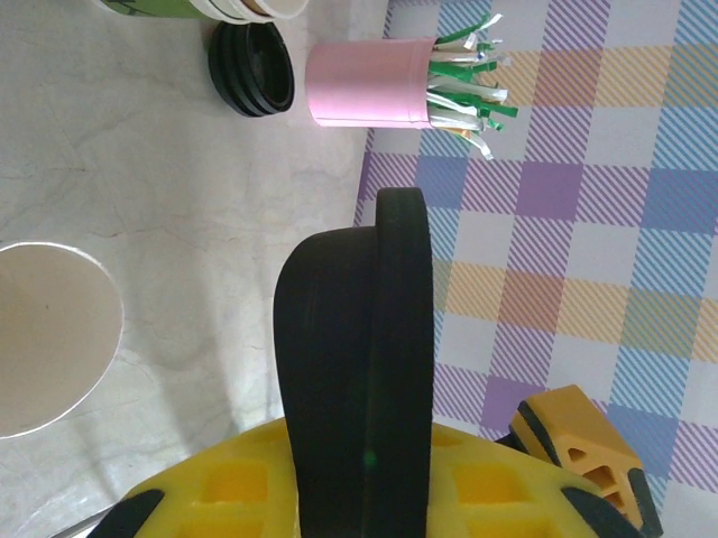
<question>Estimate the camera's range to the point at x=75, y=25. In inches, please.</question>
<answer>11.5 inches</answer>
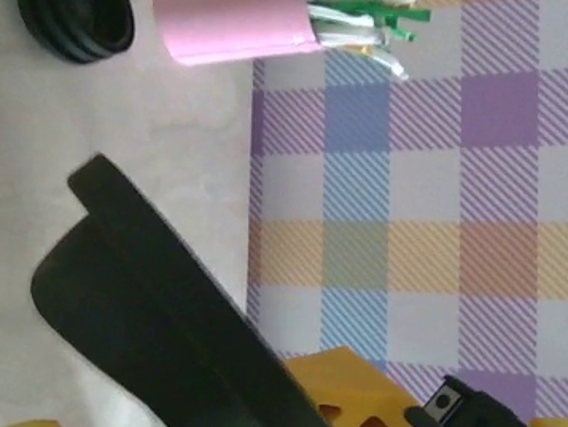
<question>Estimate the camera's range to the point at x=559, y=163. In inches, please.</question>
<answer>27.9 inches</answer>
